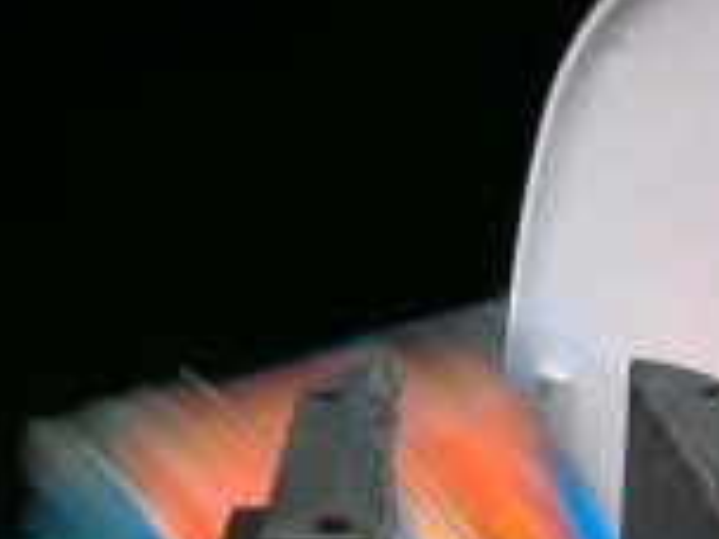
The distance between the camera and the spot at (21, 456) comes out to one hundred thirty-two centimetres.
The spot at (494, 252) sits one hundred thirty-seven centimetres from the camera.
In this image, the depth of the spot at (352, 333) is roughly one hundred thirty-six centimetres.
Taking depth into account, the spot at (101, 352) and the spot at (413, 182) are forty-four centimetres apart.
Measured from the camera, the farther of the spot at (631, 7) and the spot at (30, 281) is the spot at (30, 281).
From the spot at (631, 7) to the spot at (30, 281) it is one hundred twelve centimetres.
